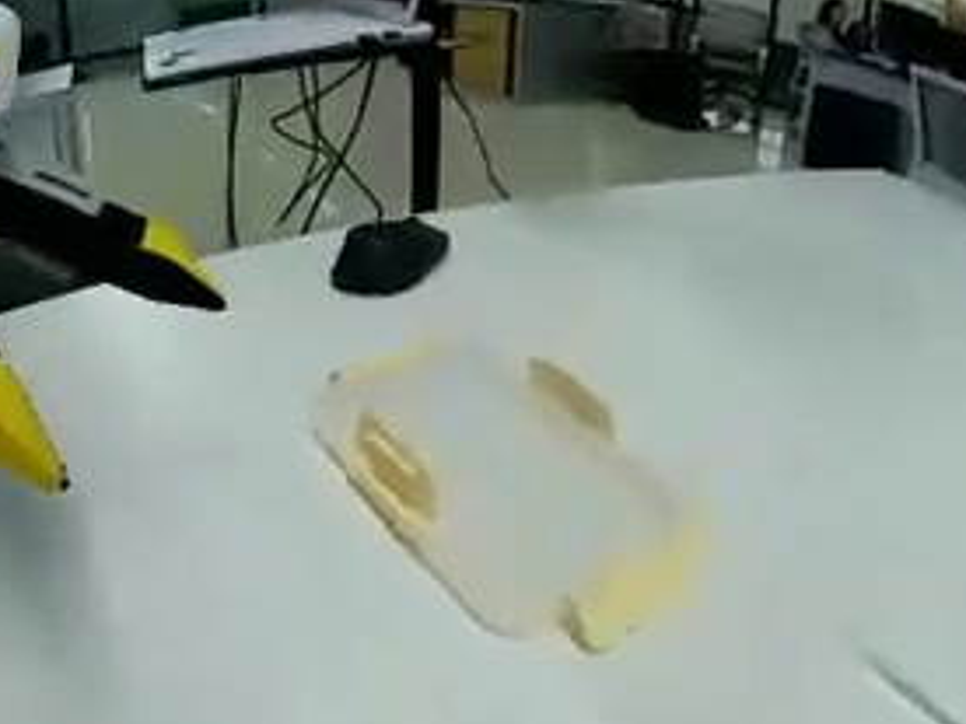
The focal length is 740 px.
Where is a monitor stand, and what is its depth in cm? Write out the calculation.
Position in the image: (383, 246)
Opposite edges: (337, 257), (446, 257)
Span in pixels = 446 − 337 = 109 px
Physical span ≈ 7.7 cm
Distance from the camera = focal length × physical span / span in pixels = 740 × 7.7 / 109 = 52.3 cm
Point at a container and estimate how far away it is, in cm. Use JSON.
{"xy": [502, 494], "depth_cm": 32.2}
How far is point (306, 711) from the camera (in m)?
0.228
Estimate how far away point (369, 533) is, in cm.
30.0
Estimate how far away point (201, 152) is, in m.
3.073
